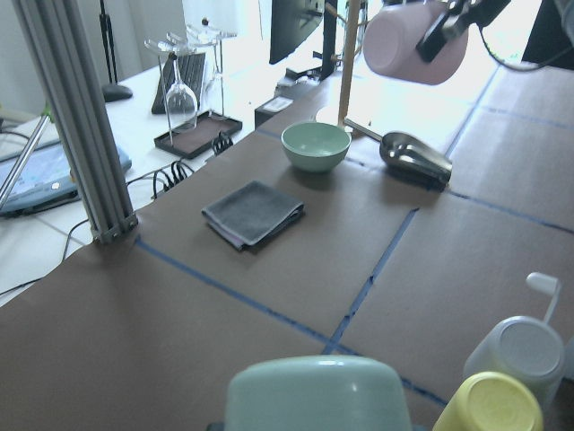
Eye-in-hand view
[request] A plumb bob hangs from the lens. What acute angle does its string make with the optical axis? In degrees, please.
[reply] roughly 51°
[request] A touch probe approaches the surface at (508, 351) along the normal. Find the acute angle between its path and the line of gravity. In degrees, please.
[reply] roughly 13°
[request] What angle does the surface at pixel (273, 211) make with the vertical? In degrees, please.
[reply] roughly 87°
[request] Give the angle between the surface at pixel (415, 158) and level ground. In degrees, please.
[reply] roughly 10°
